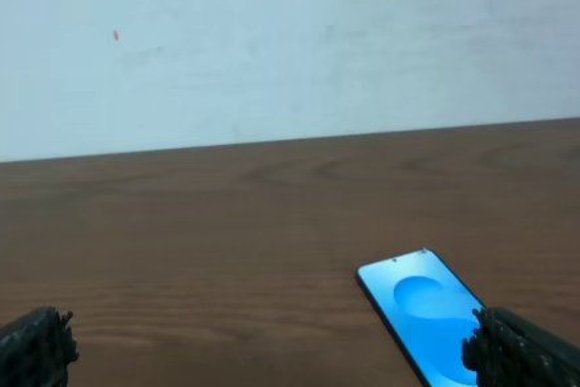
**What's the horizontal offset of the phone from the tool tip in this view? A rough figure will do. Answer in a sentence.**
That's 124 millimetres right.

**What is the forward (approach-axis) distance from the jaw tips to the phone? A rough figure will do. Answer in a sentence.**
That'd be 189 millimetres.

